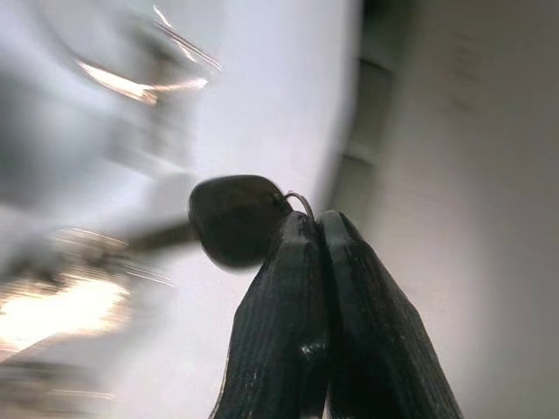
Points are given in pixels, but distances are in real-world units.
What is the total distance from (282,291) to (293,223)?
0.094 feet

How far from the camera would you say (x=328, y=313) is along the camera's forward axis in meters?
0.065

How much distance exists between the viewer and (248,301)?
2.67 inches

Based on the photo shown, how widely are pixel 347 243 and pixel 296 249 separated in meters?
0.012

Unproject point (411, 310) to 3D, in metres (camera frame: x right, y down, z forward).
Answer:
(0.027, 0.021, 0.070)

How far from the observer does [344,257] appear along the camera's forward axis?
7.3cm

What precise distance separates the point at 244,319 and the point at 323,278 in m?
0.018

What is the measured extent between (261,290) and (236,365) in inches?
0.54

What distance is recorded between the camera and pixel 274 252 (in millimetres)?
73

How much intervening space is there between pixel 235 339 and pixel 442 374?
0.038 meters

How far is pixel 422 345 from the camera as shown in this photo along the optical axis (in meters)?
0.063

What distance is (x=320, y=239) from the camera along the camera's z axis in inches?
3.25

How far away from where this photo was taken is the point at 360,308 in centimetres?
6.4

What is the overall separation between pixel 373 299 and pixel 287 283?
1.6cm

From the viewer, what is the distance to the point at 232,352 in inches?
2.45

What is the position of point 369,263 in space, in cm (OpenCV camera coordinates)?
(1.9, 1.2, 7.2)

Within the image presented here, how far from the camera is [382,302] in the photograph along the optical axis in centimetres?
6.5

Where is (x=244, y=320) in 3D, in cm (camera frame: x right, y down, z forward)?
(-0.6, 2.1, 6.4)
